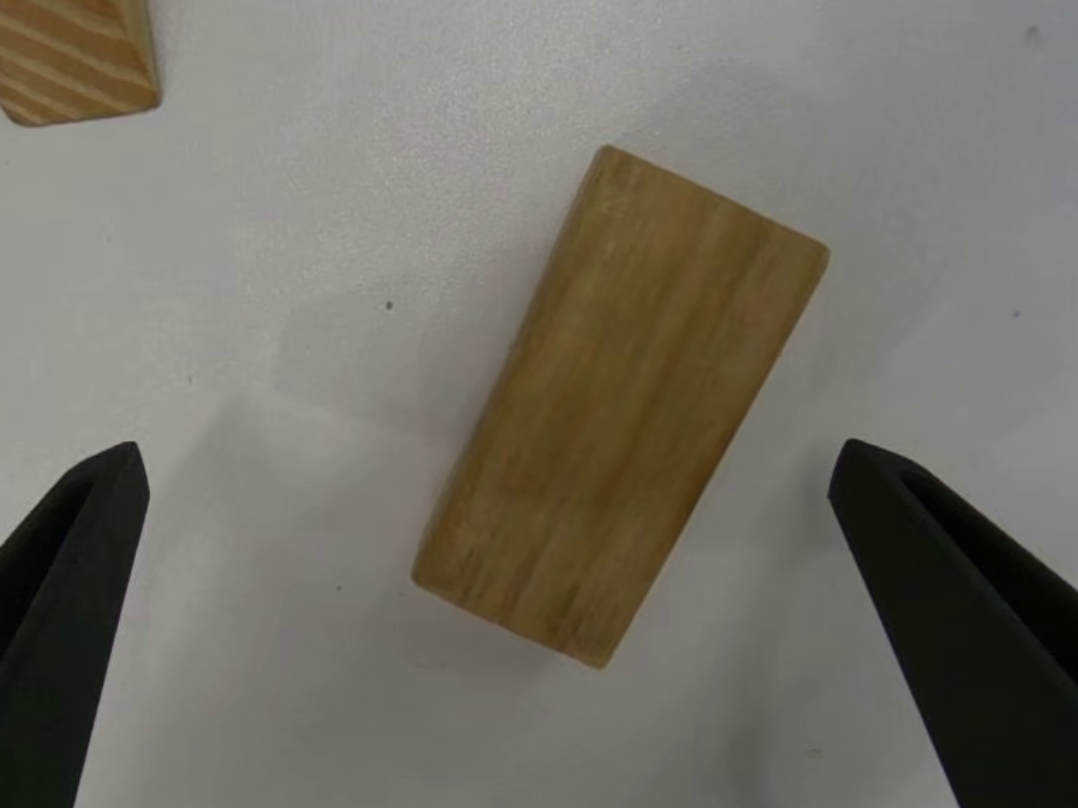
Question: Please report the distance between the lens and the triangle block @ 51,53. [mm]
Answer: I'd estimate 129 millimetres.

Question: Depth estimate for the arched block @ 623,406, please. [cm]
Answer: About 11.2 centimetres from the camera.

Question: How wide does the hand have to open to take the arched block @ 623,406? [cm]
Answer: I'd say 2.9 centimetres.

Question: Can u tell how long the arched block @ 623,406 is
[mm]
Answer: I'd say 59 millimetres.

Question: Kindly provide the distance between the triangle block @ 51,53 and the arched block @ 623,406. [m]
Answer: About 0.095 metres.

